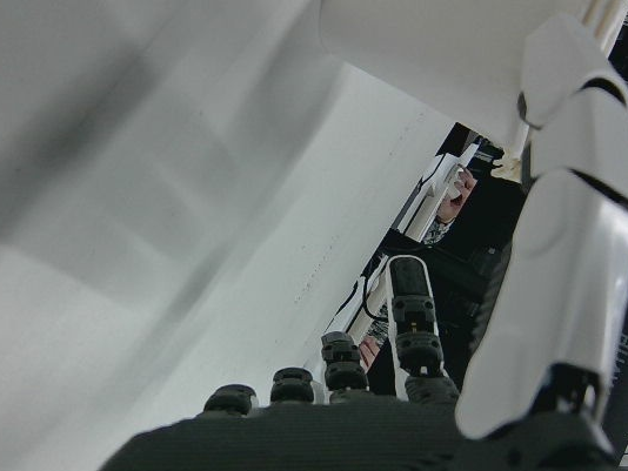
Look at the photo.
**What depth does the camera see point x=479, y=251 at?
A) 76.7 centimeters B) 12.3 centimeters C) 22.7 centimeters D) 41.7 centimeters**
A

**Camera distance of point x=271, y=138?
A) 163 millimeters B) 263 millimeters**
B

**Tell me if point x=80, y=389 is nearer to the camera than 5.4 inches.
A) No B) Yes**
A

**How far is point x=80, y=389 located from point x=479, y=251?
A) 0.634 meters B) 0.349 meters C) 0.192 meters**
A

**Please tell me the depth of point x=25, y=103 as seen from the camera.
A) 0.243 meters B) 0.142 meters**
B

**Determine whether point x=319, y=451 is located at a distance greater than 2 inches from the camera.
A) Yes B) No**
A

